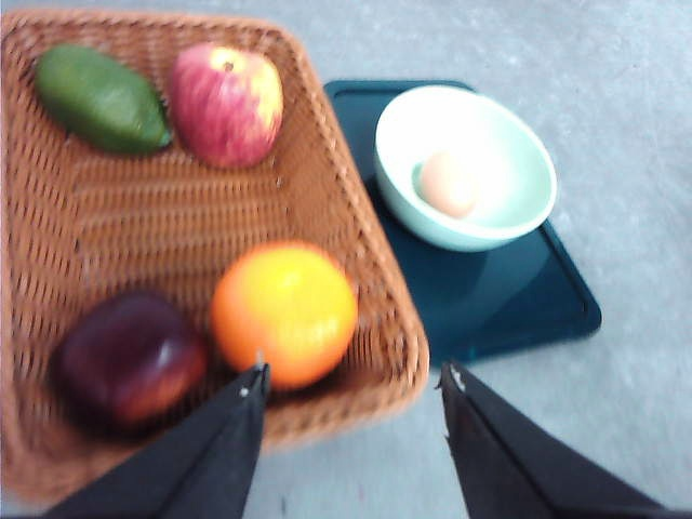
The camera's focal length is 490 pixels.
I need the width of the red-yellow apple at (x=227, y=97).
Roughly 6.9 centimetres

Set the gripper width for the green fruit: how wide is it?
Roughly 5.1 centimetres

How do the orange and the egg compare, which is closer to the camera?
The orange

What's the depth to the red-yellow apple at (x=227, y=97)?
Roughly 29.4 centimetres

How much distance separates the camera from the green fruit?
Roughly 28.9 centimetres

